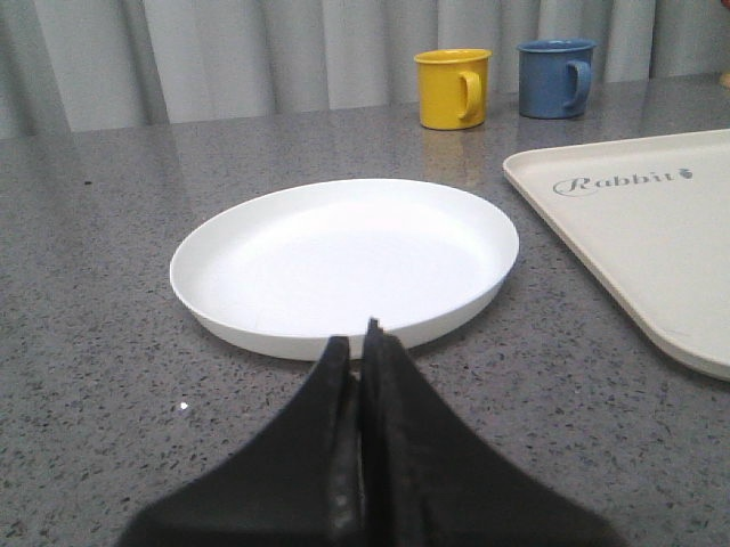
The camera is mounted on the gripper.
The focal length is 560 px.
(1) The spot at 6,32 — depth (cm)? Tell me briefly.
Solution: 66.3 centimetres, roughly.
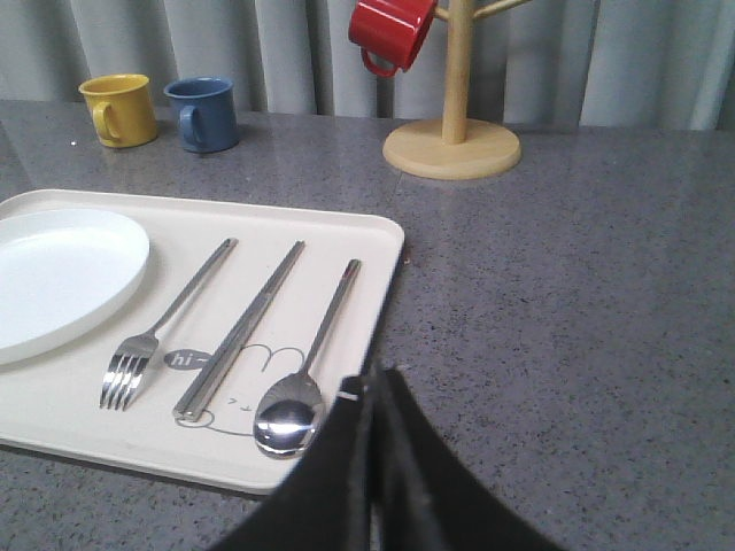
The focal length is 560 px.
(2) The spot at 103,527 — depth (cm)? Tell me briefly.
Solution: 27.0 centimetres, roughly.
